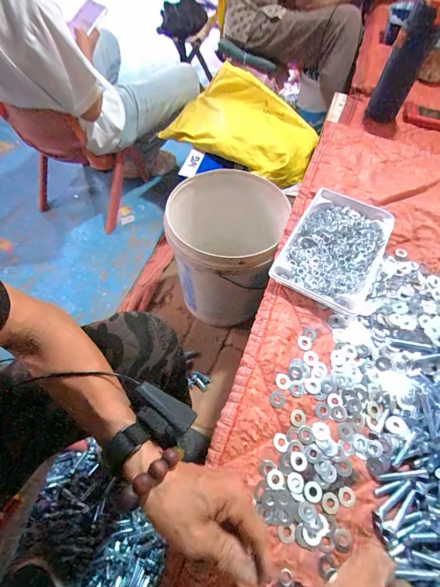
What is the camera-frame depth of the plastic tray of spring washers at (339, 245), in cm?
55.6
